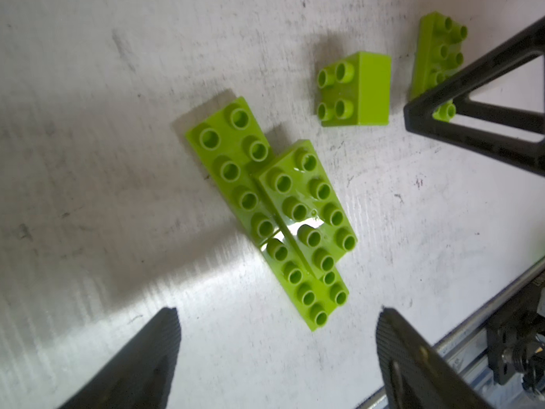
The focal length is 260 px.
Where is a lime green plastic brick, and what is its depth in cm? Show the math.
Pixel: (354, 81)
Edges: (320, 89), (389, 89)
Apparent span = 389 − 320 = 69 px
Physical span ≈ 3.5 cm
Depth = focal length × physical span ÷ apparent span = 260 × 3.5 ÷ 69 = 13.2 cm
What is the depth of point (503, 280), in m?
0.255
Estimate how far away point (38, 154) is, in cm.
10.0
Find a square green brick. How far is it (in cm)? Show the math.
Pixel: (294, 181)
Edges: (280, 155), (336, 262)
Apparent span = √((336 − 280)² + (262 − 155)²) = 121 px
Physical span ≈ 6.0 cm
Depth = focal length × physical span ÷ apparent span = 260 × 6.0 ÷ 121 = 12.9 cm
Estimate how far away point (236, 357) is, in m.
0.145
